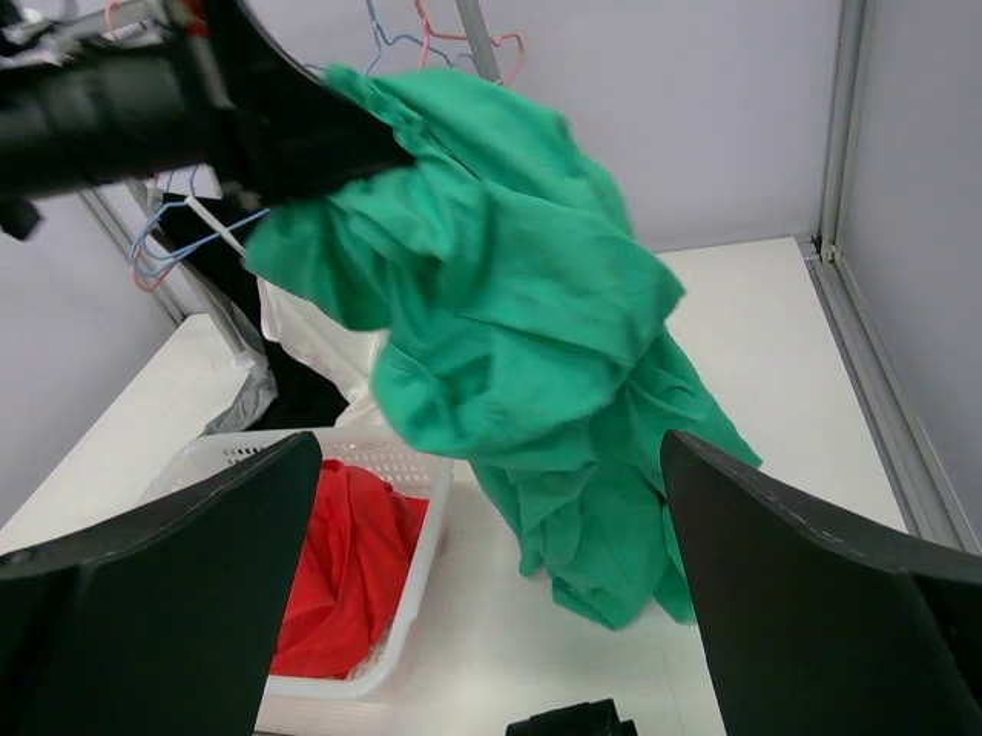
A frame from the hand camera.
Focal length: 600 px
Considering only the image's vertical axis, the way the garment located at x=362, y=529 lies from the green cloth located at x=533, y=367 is down.
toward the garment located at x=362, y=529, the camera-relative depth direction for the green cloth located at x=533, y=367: farther
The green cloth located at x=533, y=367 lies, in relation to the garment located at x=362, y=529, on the right side of it in the image.
